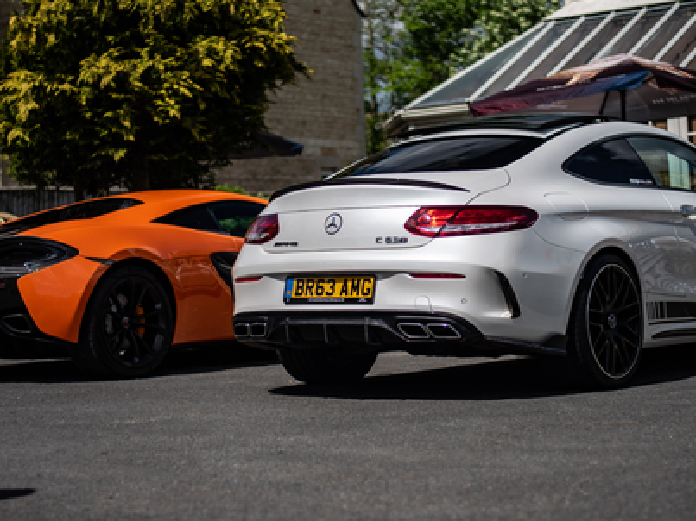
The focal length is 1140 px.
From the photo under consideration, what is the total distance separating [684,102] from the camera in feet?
48.4

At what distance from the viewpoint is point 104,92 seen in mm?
17709

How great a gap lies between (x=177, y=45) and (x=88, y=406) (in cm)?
1239

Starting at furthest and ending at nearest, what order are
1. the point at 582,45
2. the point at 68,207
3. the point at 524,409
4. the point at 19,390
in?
1. the point at 582,45
2. the point at 68,207
3. the point at 19,390
4. the point at 524,409

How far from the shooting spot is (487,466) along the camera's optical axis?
4.37 m

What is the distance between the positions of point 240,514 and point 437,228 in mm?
2566

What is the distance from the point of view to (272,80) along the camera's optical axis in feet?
60.7

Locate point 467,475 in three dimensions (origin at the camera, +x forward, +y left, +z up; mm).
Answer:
(4222, -436, -787)

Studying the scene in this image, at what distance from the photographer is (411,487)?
405 cm

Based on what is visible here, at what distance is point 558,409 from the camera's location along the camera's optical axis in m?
5.74

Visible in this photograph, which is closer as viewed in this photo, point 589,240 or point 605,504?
point 605,504

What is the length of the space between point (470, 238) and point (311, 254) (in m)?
0.95

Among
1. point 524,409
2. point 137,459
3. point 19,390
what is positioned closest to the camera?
point 137,459

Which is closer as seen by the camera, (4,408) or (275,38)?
(4,408)

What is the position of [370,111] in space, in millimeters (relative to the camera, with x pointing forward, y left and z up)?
(49444, -974, 6486)

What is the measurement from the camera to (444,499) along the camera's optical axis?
386cm

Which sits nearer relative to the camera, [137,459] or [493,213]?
[137,459]

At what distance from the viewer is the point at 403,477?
4222 mm

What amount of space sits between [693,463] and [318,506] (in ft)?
4.93

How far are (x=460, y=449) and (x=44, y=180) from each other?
50.3 ft

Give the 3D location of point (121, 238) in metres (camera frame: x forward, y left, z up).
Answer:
(7.80, 1.55, 0.15)

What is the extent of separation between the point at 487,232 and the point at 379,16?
139ft

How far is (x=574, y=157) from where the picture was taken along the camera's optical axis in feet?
21.7
